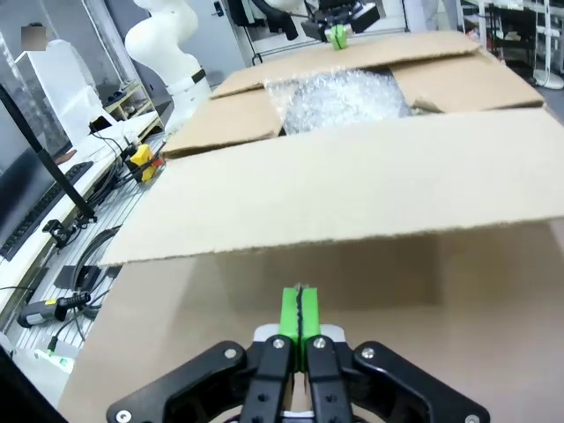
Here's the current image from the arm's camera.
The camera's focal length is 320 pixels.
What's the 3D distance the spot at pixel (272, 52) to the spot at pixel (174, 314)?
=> Approximately 410.9cm.
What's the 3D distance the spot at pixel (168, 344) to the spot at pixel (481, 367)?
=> Approximately 25.4cm.
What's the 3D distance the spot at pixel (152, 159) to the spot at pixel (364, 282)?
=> Approximately 72.9cm.
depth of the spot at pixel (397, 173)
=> Approximately 16.4cm.
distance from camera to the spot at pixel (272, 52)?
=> Approximately 371.1cm.
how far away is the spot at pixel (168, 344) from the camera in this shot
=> Approximately 25.5cm.
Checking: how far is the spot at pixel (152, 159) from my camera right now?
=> Approximately 80.1cm.
